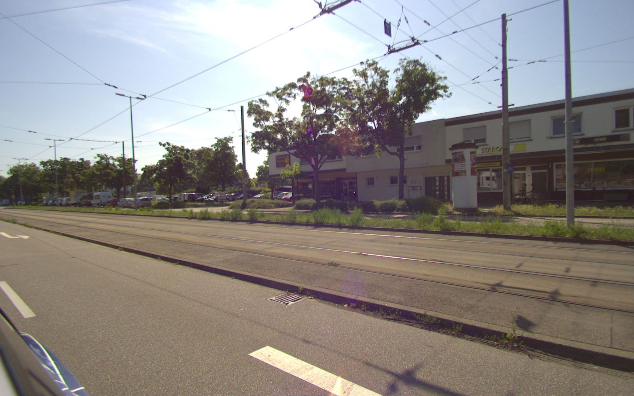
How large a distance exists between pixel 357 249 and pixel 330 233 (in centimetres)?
376

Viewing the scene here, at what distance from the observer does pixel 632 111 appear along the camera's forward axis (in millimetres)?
23007

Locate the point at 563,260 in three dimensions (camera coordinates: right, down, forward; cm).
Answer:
(491, 120, 643)

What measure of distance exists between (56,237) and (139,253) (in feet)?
27.7

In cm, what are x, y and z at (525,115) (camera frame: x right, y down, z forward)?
(1529, -568, 2359)

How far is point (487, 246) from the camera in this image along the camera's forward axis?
26.8ft

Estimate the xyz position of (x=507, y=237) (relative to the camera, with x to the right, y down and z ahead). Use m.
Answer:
(5.45, 1.10, 9.19)

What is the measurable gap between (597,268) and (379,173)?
28.2 meters

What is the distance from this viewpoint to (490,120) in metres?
25.1

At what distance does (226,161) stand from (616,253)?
46449mm

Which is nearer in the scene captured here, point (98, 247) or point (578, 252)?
point (578, 252)

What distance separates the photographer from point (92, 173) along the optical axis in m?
59.6

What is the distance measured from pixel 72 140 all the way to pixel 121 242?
15717 millimetres

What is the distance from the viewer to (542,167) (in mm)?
25420

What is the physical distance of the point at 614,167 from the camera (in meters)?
25.6

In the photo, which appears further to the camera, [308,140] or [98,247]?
[308,140]

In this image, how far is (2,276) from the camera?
264 inches

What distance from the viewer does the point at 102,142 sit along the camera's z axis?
24.1m

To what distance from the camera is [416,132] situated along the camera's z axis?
1134 inches

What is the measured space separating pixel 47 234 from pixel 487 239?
61.9 feet

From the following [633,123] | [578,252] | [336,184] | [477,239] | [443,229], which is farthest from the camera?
[336,184]

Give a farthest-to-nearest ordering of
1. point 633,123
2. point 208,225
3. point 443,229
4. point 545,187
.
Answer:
1. point 545,187
2. point 633,123
3. point 208,225
4. point 443,229

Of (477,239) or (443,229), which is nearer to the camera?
(477,239)
